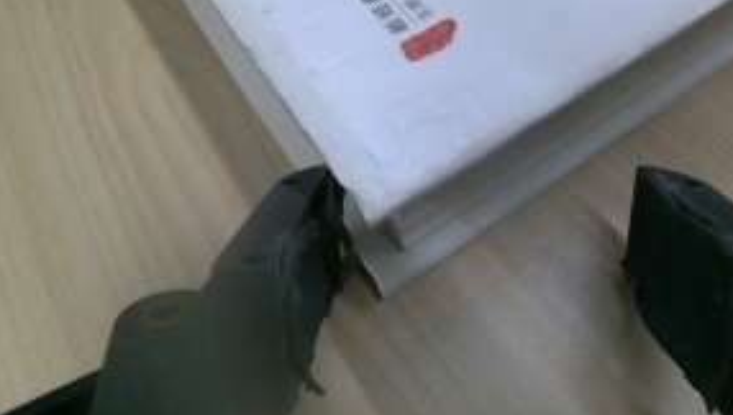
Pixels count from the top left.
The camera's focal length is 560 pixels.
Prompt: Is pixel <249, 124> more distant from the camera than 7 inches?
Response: no

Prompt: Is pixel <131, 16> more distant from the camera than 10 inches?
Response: no

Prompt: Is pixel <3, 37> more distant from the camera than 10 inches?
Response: no

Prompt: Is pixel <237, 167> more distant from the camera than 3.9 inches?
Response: yes

